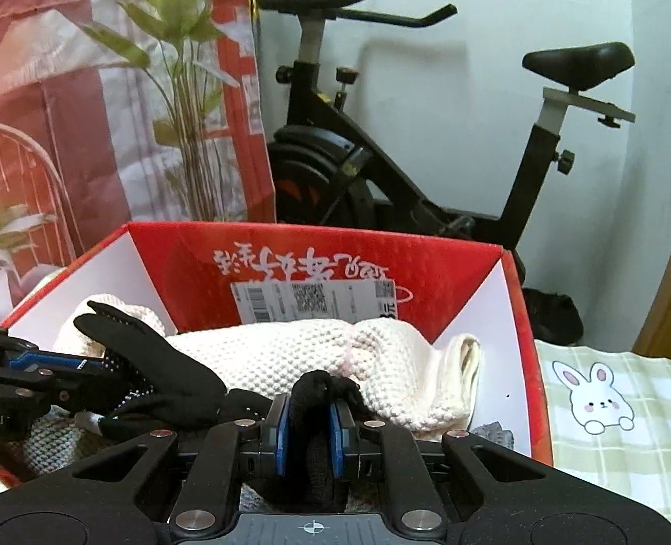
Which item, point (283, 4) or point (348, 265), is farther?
point (283, 4)

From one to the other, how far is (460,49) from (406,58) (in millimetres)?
162

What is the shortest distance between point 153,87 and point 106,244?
18.80 inches

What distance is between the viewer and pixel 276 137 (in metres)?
0.969

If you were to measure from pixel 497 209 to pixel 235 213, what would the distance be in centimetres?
73.2

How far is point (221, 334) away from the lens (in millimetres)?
195

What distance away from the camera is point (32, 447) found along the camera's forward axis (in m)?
0.124

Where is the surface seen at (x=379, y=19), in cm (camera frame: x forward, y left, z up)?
(89.5, -13.2, 70.8)

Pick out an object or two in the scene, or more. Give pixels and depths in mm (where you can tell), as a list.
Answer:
- tabletop (636, 420)
- tall green plant (183, 86): 652 mm
- black exercise bike (378, 163): 902 mm
- red-and-white patterned cloth (19, 61)

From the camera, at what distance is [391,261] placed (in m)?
0.253

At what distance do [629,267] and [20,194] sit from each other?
1.173 m

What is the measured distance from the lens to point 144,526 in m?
0.045

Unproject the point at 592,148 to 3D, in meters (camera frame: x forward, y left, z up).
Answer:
(0.835, -0.697, 0.356)

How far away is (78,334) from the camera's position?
0.186 metres

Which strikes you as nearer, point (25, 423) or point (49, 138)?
point (25, 423)

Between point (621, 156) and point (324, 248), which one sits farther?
point (621, 156)

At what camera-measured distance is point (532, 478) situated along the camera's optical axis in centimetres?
6.4

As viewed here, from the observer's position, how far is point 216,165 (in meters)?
0.781
